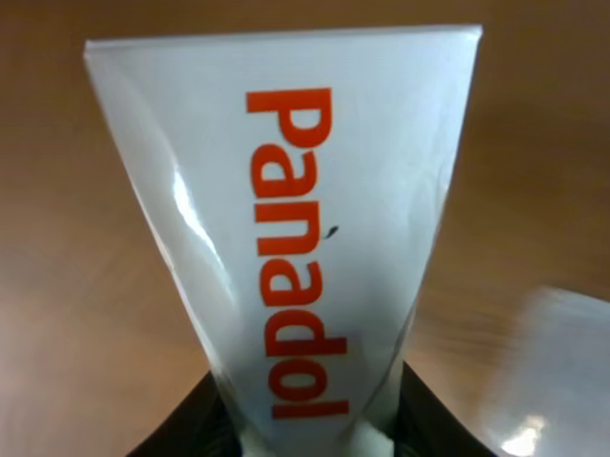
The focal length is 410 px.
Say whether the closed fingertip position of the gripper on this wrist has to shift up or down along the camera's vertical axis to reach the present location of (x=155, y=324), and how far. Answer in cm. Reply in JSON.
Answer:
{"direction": "down", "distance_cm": 2.1}

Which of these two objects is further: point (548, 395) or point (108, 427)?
point (548, 395)

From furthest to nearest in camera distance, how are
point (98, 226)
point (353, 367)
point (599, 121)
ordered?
point (599, 121), point (98, 226), point (353, 367)

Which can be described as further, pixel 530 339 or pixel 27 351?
pixel 530 339

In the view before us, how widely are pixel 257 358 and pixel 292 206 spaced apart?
25 millimetres

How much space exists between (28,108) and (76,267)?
88mm

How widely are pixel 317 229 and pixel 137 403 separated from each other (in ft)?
0.75

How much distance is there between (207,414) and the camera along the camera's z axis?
0.07m

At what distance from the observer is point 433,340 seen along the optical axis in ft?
0.83

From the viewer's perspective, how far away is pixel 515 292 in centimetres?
25.6

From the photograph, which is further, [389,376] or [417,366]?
[417,366]

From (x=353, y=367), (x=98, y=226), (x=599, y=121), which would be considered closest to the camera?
(x=353, y=367)

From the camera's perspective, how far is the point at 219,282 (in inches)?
2.45

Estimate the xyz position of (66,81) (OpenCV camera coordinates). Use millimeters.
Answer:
(-127, -78, 221)

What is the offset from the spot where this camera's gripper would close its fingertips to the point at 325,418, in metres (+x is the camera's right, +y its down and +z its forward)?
(0.002, -0.002, -0.026)

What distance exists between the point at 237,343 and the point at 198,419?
0.045 feet

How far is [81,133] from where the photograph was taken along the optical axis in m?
0.22

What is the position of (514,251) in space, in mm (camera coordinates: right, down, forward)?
(131, 15, 254)

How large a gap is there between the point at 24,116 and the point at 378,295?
235 millimetres

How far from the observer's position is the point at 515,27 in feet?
0.79

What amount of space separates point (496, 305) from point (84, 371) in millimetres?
248

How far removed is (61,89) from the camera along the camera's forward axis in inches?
8.72

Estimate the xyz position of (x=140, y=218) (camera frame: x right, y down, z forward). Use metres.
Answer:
(-0.091, -0.005, 0.231)

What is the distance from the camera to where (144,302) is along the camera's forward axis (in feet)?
0.77

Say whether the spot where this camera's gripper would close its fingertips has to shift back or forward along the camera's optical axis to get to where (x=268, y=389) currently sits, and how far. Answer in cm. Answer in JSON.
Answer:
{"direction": "back", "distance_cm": 2.8}

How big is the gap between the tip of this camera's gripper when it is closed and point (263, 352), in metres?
0.03

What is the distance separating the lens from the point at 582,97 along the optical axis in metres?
0.25
